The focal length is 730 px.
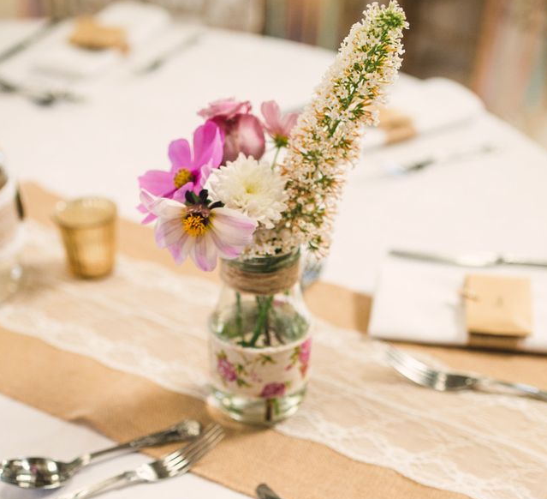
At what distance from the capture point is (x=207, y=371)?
0.96 metres

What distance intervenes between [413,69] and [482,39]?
21.8 inches

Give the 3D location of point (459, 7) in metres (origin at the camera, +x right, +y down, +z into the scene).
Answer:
(0.83, -1.08, 3.29)

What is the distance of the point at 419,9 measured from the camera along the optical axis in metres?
3.39

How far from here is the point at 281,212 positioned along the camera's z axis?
0.72 m

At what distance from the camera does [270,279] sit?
0.78 meters

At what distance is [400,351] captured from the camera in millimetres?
983

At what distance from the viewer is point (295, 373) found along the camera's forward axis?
2.79 ft

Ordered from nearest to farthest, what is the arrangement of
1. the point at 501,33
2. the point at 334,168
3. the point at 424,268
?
1. the point at 334,168
2. the point at 424,268
3. the point at 501,33

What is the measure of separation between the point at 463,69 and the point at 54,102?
91.7 inches

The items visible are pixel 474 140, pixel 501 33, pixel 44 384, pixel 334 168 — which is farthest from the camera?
pixel 501 33

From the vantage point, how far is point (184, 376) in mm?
949

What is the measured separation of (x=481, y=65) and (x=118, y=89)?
1.87m

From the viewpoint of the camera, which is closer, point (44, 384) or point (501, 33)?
point (44, 384)

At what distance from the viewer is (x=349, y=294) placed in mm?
1114

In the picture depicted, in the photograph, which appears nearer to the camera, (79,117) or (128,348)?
(128,348)

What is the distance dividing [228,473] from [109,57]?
1246 mm

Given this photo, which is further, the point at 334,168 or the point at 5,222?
the point at 5,222

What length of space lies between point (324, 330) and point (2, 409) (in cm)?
44

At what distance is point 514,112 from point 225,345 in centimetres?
252

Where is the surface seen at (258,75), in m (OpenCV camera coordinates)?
(-0.04, -0.42, 1.77)

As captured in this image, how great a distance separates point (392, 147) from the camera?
1503 millimetres

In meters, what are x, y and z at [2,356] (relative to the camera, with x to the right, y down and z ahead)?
(-0.37, 0.15, 0.98)
